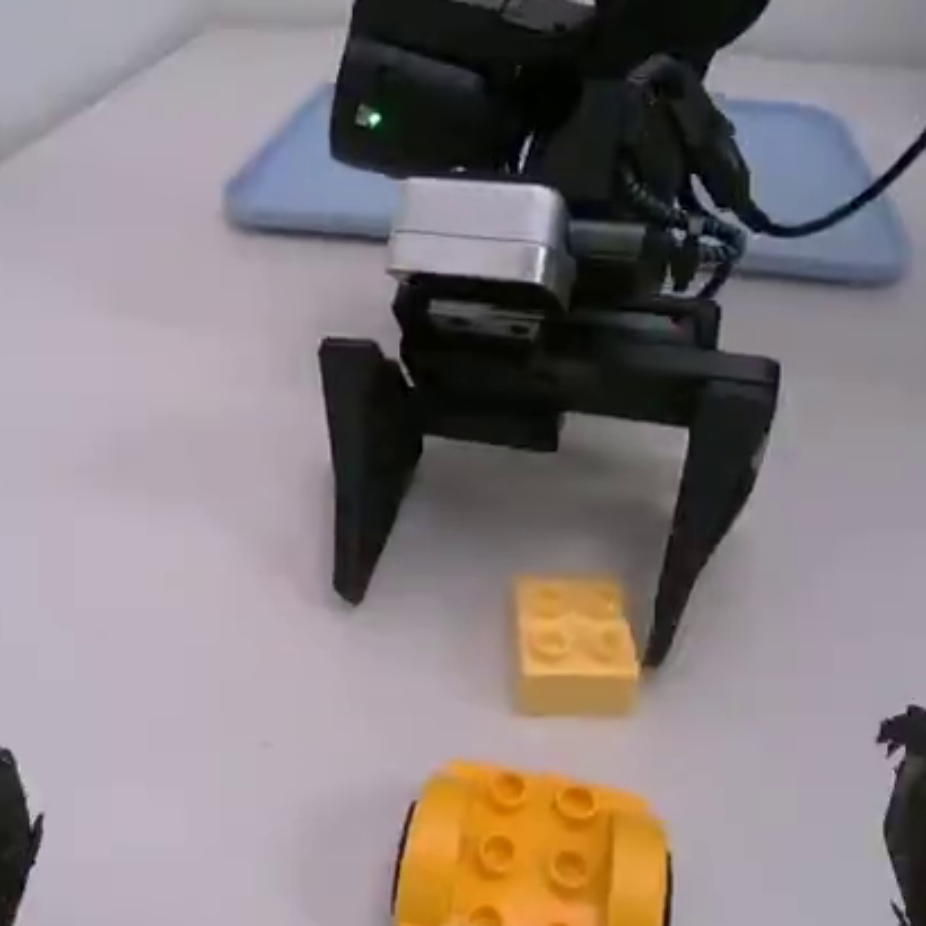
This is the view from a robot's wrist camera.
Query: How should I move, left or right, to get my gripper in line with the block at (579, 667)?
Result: Looks like right.
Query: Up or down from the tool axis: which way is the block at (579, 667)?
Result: Move the gripper down.
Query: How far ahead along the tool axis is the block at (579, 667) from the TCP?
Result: 12.4 centimetres from the fingertips.
